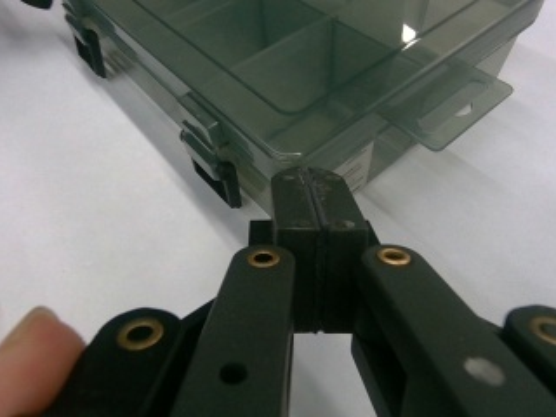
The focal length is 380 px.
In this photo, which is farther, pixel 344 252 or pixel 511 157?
pixel 511 157

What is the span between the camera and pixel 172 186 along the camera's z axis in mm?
159

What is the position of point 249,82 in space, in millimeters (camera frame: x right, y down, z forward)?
(-10, -42, 126)

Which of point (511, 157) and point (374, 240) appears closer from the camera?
point (374, 240)

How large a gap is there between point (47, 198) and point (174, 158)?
57 mm

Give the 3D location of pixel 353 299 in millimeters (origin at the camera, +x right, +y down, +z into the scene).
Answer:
(16, 20, 81)

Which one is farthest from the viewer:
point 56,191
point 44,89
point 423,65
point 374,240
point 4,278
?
point 44,89

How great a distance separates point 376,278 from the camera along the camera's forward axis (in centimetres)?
6.8

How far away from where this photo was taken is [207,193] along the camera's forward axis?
0.15 metres

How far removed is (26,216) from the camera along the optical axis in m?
0.16

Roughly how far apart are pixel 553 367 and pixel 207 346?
0.05 m

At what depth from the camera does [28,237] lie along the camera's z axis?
152 mm

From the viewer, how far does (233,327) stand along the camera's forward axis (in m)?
0.06

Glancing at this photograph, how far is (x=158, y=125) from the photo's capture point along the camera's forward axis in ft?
0.59

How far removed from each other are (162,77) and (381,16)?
8.9cm

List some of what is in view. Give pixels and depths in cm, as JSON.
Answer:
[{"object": "box wall", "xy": [318, 160], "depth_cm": 10.8}]

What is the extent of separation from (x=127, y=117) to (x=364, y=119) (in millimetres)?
125

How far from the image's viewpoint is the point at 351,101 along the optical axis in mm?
117
